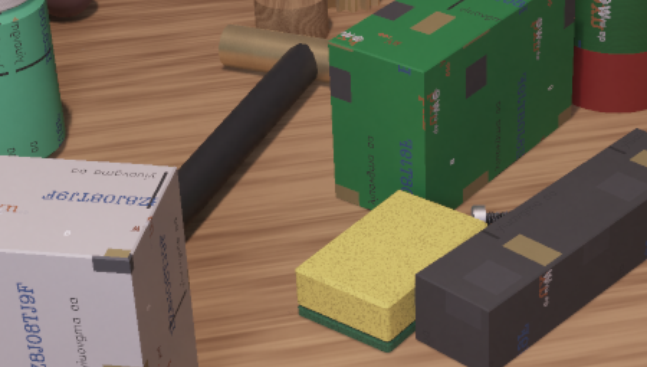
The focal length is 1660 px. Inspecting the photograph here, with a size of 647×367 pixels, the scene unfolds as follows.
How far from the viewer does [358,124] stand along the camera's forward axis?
886mm

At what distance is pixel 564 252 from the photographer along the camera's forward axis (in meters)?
0.799

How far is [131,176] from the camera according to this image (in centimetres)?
64.1

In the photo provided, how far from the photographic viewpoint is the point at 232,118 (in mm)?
953

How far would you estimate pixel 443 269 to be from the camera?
0.792m

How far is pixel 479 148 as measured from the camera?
909 mm

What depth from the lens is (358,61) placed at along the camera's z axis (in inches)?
34.05

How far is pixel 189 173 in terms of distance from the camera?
35.63 inches

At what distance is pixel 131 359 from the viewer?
0.618 m
